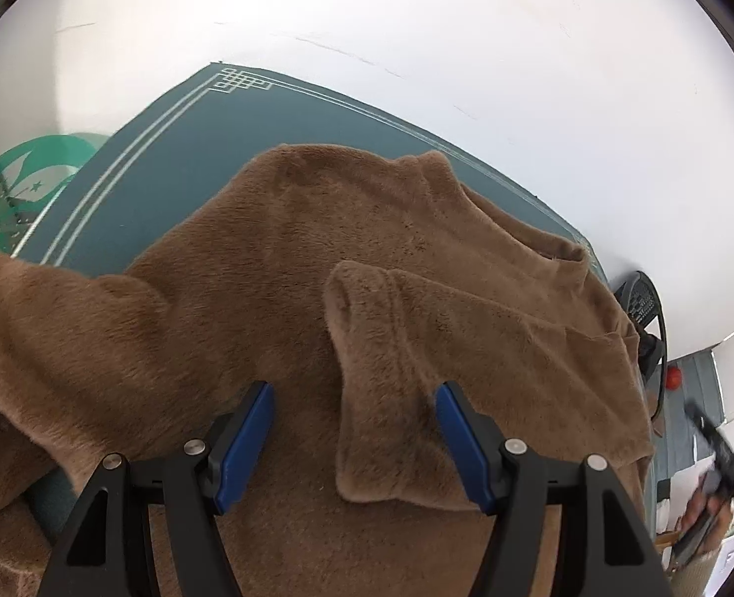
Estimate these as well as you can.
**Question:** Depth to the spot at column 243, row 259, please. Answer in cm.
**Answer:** 13.6 centimeters

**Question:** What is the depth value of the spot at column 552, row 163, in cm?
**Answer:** 42.8 centimeters

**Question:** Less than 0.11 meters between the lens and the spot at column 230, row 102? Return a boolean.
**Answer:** False

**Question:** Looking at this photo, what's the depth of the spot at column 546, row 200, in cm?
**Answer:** 49.8 centimeters

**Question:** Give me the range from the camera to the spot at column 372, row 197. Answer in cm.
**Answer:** 20.8 centimeters

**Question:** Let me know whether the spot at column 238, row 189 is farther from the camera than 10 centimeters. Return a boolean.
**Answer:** True

